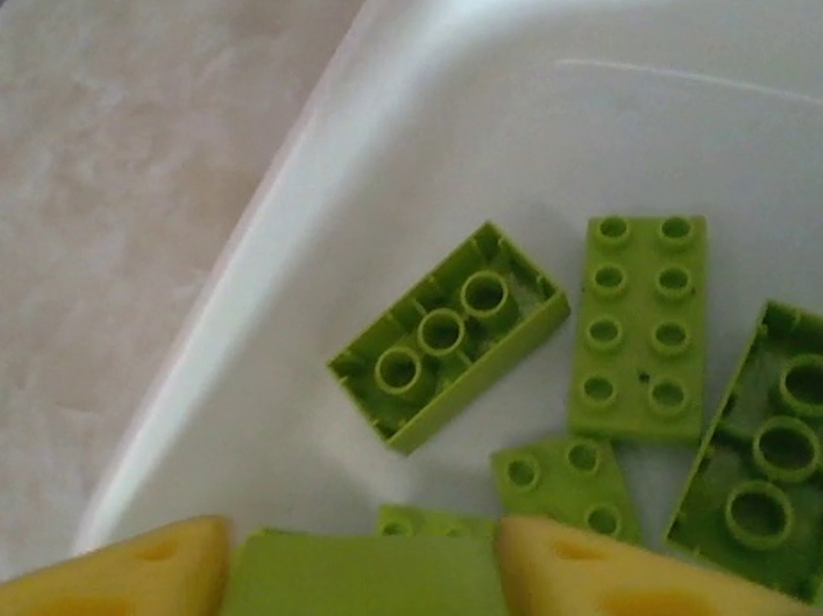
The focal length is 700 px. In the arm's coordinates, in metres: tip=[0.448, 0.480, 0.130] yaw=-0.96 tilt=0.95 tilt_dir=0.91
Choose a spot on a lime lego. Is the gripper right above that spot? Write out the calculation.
Lime lego: at (363, 586)
Where the gripper would land: (364, 552)
Gap right in the picture ≈ 0.005 m
Gap up in the picture ≈ -0.005 m
Picture right, in the arm's axes = (cos(yaw), sin(yaw)) = (cos(-0.96), sin(-0.96)) = (0.574, -0.819)
Picture up, in the arm's axes = (-sin(yaw), cos(yaw)) = (0.819, 0.574)
Move = gap right × picture right + gap up × picture up = 0.005 × (0.574, -0.819) + (-0.005) × (0.819, 0.574) = (-0.001, -0.007) m
Goal = tip + move = (0.448, 0.480) + (-0.001, -0.007) = (0.447, 0.473) m
Length of the move = √((-0.001)² + (-0.007)²) = 0.007 m
Lined up (within 0.02 m)? 0.007 < 0.02, so yes
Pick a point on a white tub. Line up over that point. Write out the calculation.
White tub: at (714, 69)
Where the gripper would land: (364, 552)
Gap right in the picture ≈ 0.075 m
Gap up in the picture ≈ 0.137 m
Picture right, in the arm's axes = (cos(yaw), sin(yaw)) = (cos(-0.96), sin(-0.96)) = (0.574, -0.819)
Picture up, in the arm's axes = (-sin(yaw), cos(yaw)) = (0.819, 0.574)
Move = gap right × picture right + gap up × picture up = 0.075 × (0.574, -0.819) + 0.137 × (0.819, 0.574) = (0.155, 0.017) m
Goal = tip + move = (0.448, 0.480) + (0.155, 0.017) = (0.603, 0.497) m
Length of the move = √(0.155² + 0.017²) = 0.156 m
Already lined up (within 0.02 m)? 0.156 ≥ 0.02, so no
